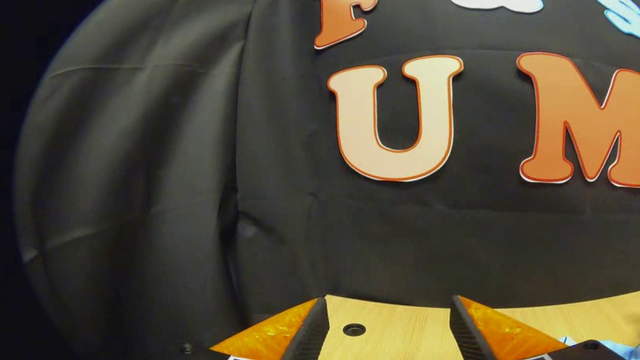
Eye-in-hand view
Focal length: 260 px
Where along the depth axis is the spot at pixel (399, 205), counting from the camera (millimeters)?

540 mm

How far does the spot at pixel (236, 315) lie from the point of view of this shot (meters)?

0.586 m

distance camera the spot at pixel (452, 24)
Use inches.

16.3 in

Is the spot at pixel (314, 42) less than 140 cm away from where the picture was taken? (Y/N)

Y

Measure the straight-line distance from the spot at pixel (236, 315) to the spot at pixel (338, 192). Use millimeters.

483 mm

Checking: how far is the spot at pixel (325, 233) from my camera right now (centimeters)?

65.0 cm

